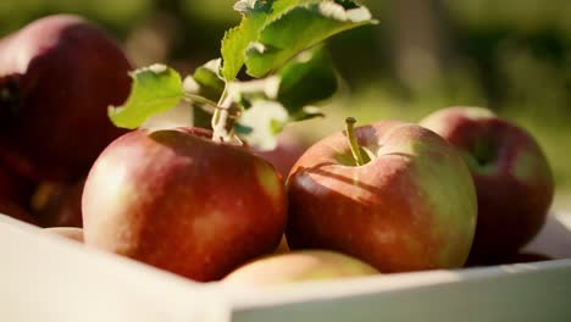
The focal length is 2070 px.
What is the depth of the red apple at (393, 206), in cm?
77.8
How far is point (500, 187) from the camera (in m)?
0.874
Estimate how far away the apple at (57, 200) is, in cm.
92.5
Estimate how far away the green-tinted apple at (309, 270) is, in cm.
73.0
